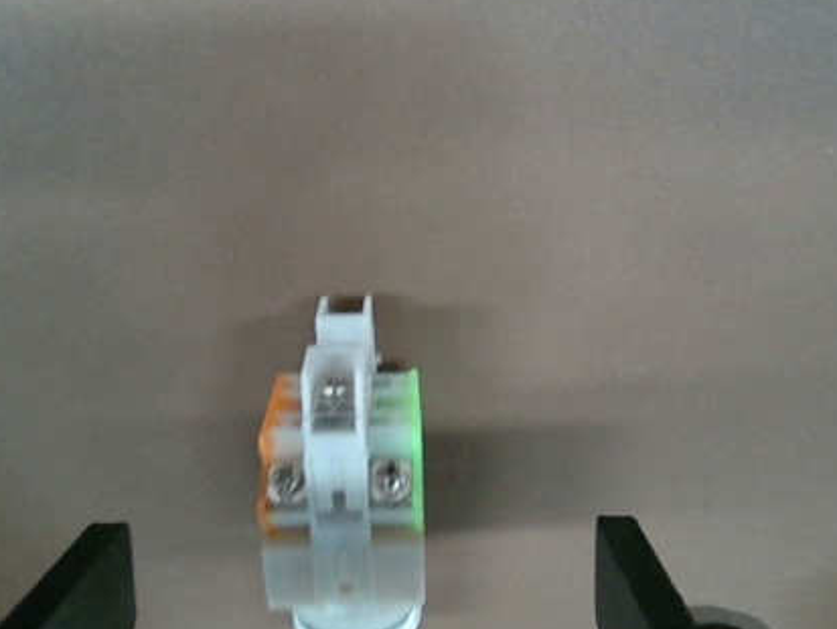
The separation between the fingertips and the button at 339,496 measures 3 cm.
